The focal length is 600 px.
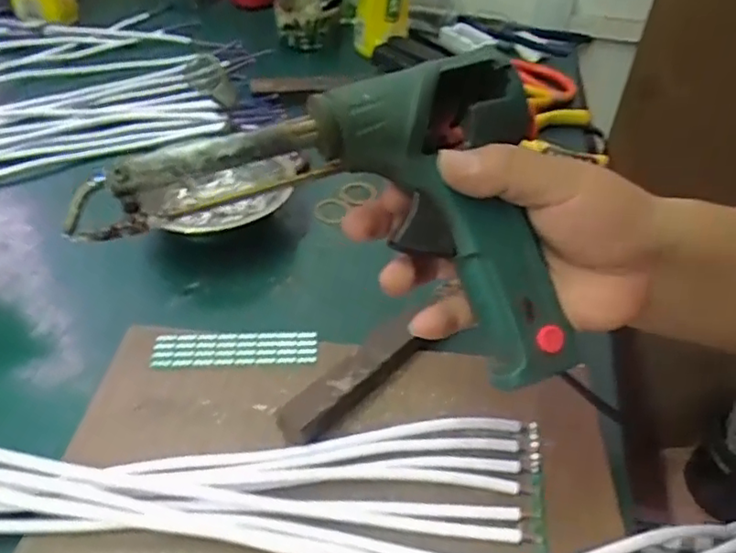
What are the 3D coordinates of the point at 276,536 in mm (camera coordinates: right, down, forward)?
(-45, 128, 295)

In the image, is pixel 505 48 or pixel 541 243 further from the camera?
pixel 505 48

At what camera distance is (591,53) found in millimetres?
684

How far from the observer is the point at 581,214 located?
0.25 m

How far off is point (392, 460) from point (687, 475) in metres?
1.02

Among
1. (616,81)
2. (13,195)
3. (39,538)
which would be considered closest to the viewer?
(39,538)

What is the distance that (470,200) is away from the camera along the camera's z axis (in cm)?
24.9

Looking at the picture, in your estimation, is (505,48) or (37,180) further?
(505,48)

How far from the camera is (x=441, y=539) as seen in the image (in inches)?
11.89

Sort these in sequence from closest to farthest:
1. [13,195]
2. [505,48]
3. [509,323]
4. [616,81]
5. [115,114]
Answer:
[509,323] → [13,195] → [115,114] → [505,48] → [616,81]

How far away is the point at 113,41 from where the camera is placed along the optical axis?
66.8 centimetres

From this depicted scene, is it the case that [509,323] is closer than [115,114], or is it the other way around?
[509,323]

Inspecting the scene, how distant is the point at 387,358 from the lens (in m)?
0.37

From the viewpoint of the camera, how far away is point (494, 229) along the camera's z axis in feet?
0.83

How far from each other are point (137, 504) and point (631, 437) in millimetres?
1027

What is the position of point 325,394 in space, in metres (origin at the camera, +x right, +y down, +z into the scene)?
(-0.024, 0.067, 0.343)

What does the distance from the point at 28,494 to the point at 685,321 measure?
0.32 meters

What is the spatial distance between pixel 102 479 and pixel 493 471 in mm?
205

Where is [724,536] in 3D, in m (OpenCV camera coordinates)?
(0.187, 0.136, 0.314)

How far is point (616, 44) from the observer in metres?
0.68

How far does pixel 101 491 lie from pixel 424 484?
0.16 metres

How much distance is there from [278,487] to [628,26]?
0.60 m

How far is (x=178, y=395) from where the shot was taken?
0.36 meters
